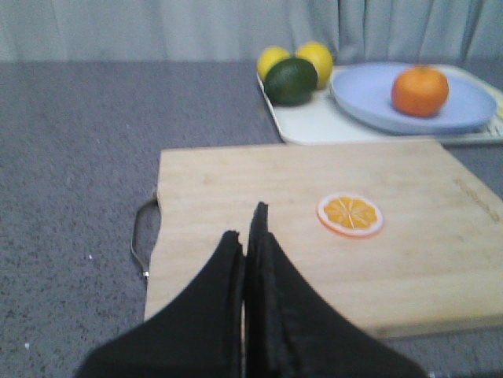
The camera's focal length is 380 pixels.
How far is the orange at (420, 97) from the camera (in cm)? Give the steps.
Real size ≈ 7.0 cm
Edges: (420, 65), (420, 116)
Size in pixels = 116 - 65 = 51 px
Depth = focal length * real size / size in pixels = 380 * 7.0 / 51 = 52.2 cm
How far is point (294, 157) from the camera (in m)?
0.432
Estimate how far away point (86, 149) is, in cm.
46.0
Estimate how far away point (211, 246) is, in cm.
30.6
